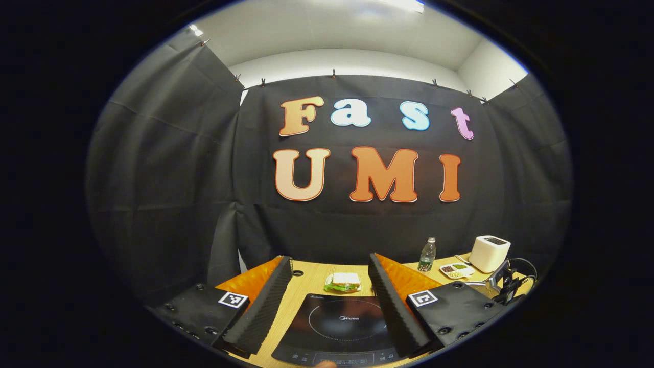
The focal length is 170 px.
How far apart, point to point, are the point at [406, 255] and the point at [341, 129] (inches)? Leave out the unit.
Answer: 34.0
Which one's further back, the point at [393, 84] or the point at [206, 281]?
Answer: point at [393, 84]
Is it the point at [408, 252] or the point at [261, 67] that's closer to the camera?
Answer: point at [408, 252]
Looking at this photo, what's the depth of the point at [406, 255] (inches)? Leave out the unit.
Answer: 29.2
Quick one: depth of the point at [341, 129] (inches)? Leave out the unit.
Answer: 32.8
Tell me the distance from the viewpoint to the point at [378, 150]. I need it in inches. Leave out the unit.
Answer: 31.3
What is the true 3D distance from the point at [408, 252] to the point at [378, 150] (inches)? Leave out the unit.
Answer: 25.4
